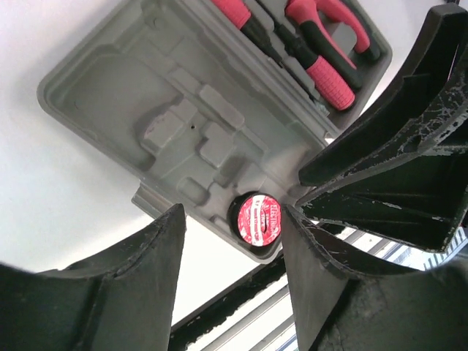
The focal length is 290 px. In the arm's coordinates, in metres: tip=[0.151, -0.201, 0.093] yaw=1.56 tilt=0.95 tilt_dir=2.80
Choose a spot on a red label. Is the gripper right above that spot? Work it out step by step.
Red label: pixel (259, 221)
Where the gripper would land: (191, 200)
Gap right in the picture ≈ 0.052 m
Gap up in the picture ≈ -0.018 m
Picture right, in the arm's axes = (cos(yaw), sin(yaw)) = (cos(1.56), sin(1.56)) = (0.011, 1.000)
Picture up, in the arm's axes = (-sin(yaw), cos(yaw)) = (-1.000, 0.011)
Move = gap right × picture right + gap up × picture up = 0.052 × (0.011, 1.000) + (-0.018) × (-1.000, 0.011) = (0.019, 0.052) m
Goal = tip + move = (0.151, -0.201) + (0.019, 0.052) = (0.170, -0.149) m
Length of the move = √(0.019² + 0.052²) = 0.055 m
Lined up (within 0.02 m)? 0.055 ≥ 0.02, so no
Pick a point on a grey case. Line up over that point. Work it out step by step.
Grey case: pixel (166, 88)
Where the gripper would land: (191, 200)
Gap right in the picture ≈ -0.019 m
Gap up in the picture ≈ 0.086 m
Picture right, in the arm's axes = (cos(yaw), sin(yaw)) = (cos(1.56), sin(1.56)) = (0.011, 1.000)
Picture up, in the arm's axes = (-sin(yaw), cos(yaw)) = (-1.000, 0.011)
Move = gap right × picture right + gap up × picture up = -0.019 × (0.011, 1.000) + 0.086 × (-1.000, 0.011) = (-0.086, -0.018) m
Goal = tip + move = (0.151, -0.201) + (-0.086, -0.018) = (0.065, -0.219) m
Length of the move = √((-0.086)² + (-0.018)²) = 0.088 m
Lined up before moving (within 0.02 m)? 0.088 ≥ 0.02, so no
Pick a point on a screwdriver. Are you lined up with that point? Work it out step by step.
Screwdriver: pixel (330, 84)
Where the gripper would land: (191, 200)
Gap right in the picture ≈ 0.124 m
Gap up in the picture ≈ 0.100 m
Picture right, in the arm's axes = (cos(yaw), sin(yaw)) = (cos(1.56), sin(1.56)) = (0.011, 1.000)
Picture up, in the arm's axes = (-sin(yaw), cos(yaw)) = (-1.000, 0.011)
Move = gap right × picture right + gap up × picture up = 0.124 × (0.011, 1.000) + 0.100 × (-1.000, 0.011) = (-0.099, 0.125) m
Goal = tip + move = (0.151, -0.201) + (-0.099, 0.125) = (0.052, -0.076) m
Length of the move = √((-0.099)² + 0.125²) = 0.159 m
Lined up (within 0.02 m)? 0.159 ≥ 0.02, so no
